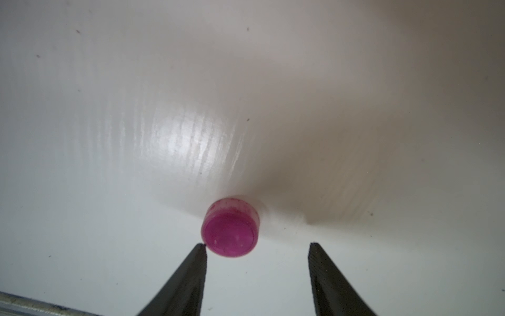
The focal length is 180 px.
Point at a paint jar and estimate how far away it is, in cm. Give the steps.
Location: (230, 227)
Edge pixels: (203, 221), (258, 233)
Span in pixels = √((258 − 203)² + (233 − 221)²) = 56 px
Real span ≈ 3.1 cm
Distance from the camera = focal length × real span ÷ span in pixels = 180 × 3.1 ÷ 56 = 10.0 cm
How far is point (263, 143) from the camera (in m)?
0.091
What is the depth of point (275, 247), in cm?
11.8
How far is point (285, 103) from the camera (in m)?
0.084
